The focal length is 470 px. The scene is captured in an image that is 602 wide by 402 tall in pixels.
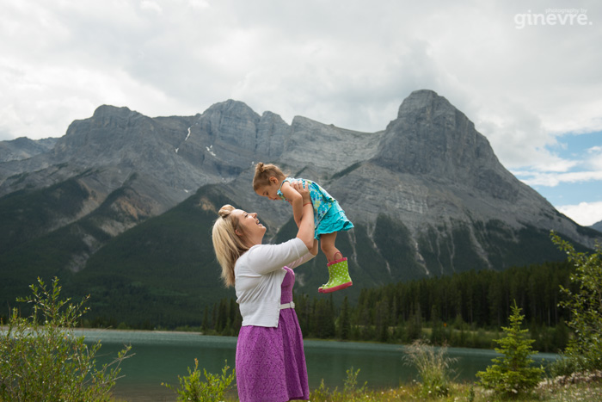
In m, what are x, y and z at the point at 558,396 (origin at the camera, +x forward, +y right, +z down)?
(11.23, 6.20, 4.70)

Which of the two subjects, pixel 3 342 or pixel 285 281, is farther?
pixel 3 342

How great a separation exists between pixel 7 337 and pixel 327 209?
499 cm

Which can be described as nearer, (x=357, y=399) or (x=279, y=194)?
(x=279, y=194)

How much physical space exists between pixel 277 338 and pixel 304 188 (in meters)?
1.53

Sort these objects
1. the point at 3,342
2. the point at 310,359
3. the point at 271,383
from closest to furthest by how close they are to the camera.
the point at 271,383 < the point at 3,342 < the point at 310,359

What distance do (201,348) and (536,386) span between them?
2281 inches

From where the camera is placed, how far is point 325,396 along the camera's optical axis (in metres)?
14.0

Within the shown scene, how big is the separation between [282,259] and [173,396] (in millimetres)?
22509

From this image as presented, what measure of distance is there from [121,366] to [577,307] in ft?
121

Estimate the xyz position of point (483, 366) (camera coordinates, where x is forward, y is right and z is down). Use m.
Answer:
(48.16, 18.85, 17.04)

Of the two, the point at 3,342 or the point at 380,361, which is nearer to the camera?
the point at 3,342

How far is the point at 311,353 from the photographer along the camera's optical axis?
60.0 metres

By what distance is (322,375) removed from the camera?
1318 inches

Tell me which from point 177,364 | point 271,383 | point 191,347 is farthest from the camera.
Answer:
point 191,347

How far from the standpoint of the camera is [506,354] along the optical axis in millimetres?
13531

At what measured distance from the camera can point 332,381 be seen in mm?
30016

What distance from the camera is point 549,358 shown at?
198 ft

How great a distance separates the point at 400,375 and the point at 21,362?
32.0 metres

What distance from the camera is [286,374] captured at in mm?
4820

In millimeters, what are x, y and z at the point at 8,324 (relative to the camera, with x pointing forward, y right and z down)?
(7113, -4463, 1874)

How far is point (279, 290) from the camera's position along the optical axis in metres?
4.73

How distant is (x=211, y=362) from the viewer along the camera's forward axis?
40.3 m
